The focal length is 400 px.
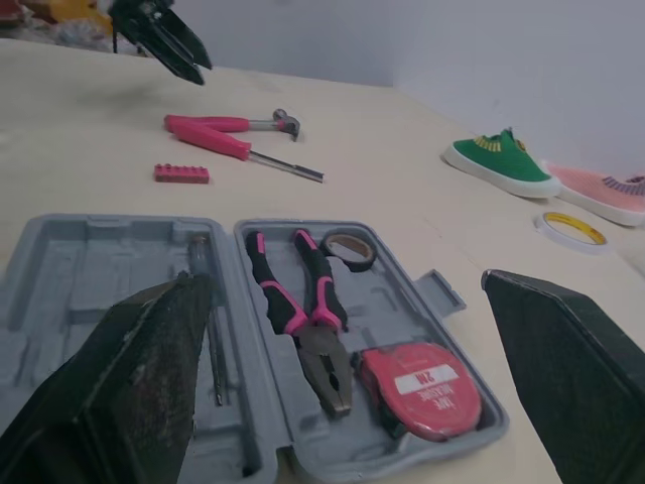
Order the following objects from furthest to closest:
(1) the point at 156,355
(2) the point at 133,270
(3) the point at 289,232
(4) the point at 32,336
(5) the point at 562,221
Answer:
(5) the point at 562,221 > (3) the point at 289,232 > (2) the point at 133,270 > (4) the point at 32,336 > (1) the point at 156,355

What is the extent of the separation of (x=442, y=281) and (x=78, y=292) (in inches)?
9.26

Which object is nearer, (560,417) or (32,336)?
(560,417)

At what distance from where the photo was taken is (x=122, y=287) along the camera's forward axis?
0.755 ft

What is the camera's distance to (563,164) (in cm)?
68.7

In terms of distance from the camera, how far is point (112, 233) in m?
0.27

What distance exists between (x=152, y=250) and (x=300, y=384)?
14.0cm

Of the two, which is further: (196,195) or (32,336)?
(196,195)

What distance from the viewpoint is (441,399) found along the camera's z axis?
0.21m

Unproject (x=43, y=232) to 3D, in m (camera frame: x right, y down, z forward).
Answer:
(-0.175, -0.005, 0.246)

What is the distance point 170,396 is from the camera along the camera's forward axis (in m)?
0.07

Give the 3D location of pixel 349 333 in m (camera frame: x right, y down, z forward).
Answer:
(0.016, 0.059, 0.250)

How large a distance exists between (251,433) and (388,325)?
0.388 ft

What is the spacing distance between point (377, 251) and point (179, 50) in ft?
1.09

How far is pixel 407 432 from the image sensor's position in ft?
0.65

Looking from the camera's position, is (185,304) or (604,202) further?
(604,202)

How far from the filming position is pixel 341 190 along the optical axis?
44.5cm

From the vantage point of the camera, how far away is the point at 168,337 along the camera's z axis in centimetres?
7.0

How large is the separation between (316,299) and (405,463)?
10.9 cm

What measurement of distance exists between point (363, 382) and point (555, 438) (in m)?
0.16

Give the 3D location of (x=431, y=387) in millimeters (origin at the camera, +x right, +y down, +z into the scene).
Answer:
(59, 80, 215)

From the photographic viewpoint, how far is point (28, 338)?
0.637 ft

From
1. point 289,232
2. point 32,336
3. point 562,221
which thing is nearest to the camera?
point 32,336
